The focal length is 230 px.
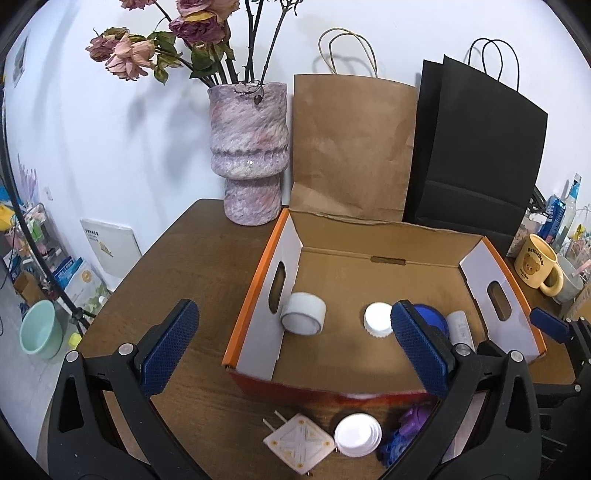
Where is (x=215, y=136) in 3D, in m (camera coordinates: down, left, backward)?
(-0.147, 0.117, -0.303)

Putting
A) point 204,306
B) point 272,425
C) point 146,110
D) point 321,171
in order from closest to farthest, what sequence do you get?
point 272,425 < point 204,306 < point 321,171 < point 146,110

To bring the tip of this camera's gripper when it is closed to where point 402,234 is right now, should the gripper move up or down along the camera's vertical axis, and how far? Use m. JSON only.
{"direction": "up", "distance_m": 0.035}

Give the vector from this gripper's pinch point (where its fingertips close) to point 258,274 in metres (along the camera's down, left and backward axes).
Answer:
(0.001, 0.032, -0.071)

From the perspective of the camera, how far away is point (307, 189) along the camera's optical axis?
395mm

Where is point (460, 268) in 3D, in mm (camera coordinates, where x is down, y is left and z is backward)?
(57, -281, -304)

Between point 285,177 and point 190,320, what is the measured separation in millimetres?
366

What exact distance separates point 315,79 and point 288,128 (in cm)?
10.0

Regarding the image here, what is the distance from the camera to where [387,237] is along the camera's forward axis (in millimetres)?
305

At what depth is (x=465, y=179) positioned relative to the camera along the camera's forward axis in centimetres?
27.0

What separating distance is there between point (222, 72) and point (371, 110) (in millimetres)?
226

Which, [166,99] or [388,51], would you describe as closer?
[388,51]

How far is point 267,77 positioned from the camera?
0.34 meters

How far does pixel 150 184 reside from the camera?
515 mm

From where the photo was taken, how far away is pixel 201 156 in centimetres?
44.8

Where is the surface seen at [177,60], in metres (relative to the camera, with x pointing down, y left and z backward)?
(-0.247, 0.165, -0.220)

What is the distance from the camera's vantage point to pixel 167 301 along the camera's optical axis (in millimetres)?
250

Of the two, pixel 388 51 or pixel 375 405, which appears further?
pixel 388 51

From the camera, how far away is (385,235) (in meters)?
0.30

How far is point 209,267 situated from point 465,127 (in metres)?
0.43

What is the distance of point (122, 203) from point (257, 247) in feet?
1.83

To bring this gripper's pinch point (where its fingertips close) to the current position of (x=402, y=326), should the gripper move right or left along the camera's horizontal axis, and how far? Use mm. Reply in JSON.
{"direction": "right", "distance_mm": 50}

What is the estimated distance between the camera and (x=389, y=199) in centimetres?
35.3

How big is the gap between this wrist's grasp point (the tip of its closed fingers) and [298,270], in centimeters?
17.5

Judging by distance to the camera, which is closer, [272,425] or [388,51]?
[272,425]

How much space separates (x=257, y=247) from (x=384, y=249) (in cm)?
19.2

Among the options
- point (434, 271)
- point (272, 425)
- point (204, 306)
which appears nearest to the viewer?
point (272, 425)
